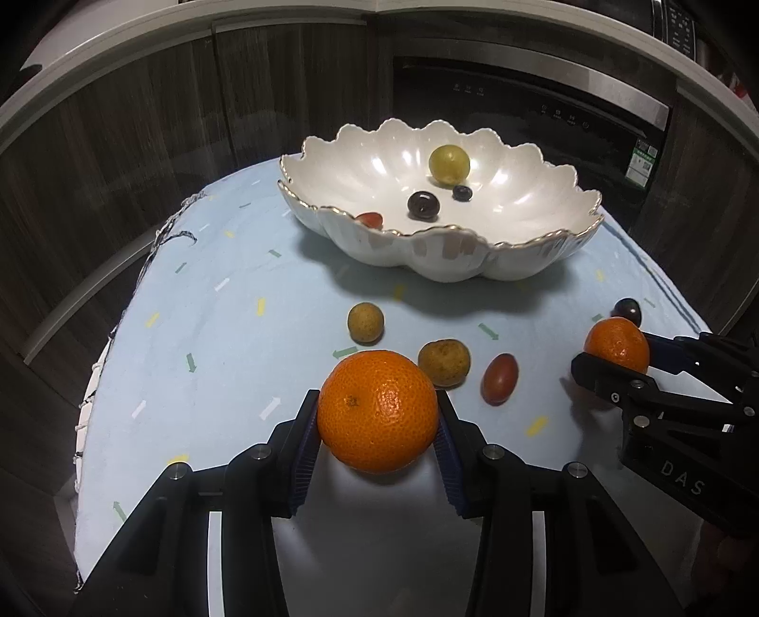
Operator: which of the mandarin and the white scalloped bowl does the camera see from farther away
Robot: The white scalloped bowl.
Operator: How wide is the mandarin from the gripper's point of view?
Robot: 1.7 inches.
